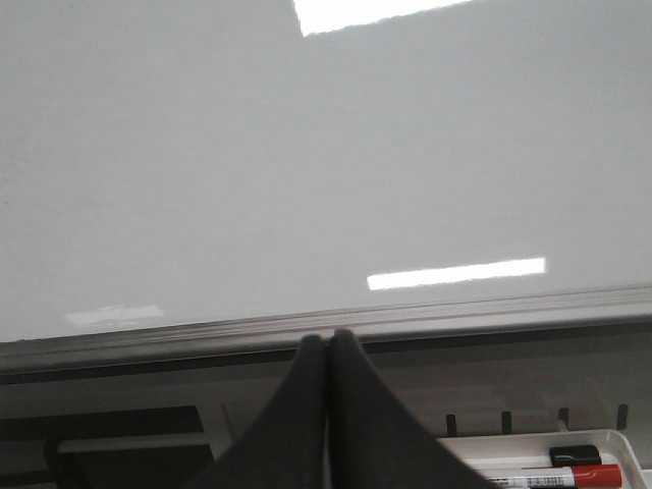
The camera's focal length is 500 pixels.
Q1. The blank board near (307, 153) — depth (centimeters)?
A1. 32.1 cm

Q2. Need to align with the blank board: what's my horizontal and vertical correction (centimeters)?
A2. Left by 1.2 cm, then up by 0.7 cm

